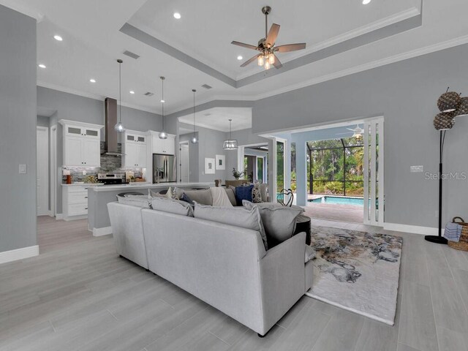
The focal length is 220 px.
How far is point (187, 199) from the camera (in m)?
3.41
